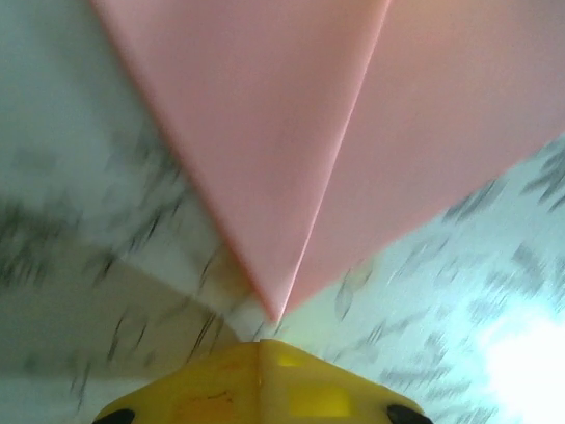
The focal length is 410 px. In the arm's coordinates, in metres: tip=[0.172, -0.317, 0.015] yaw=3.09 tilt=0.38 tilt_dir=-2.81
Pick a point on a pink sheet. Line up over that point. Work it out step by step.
Pink sheet: pixel (324, 124)
Where the gripper would land: (258, 358)
Error right in the image ≈ 0.014 m
Error up in the image ≈ 0.053 m
Image right, in the arm's axes = (cos(yaw), sin(yaw)) = (cos(3.09), sin(3.09)) = (-0.999, 0.052)
Image up, in the arm's axes = (-sin(yaw), cos(yaw)) = (-0.052, -0.999)
Move = error right × image right + error up × image up = 0.014 × (-0.999, 0.052) + 0.053 × (-0.052, -0.999) = (-0.017, -0.052) m
Goal = tip + move = (0.172, -0.317) + (-0.017, -0.052) = (0.155, -0.369) m
Length of the move = √((-0.017)² + (-0.052)²) = 0.055 m
Lined up before the move (within 0.02 m)? 0.055 ≥ 0.02, so no
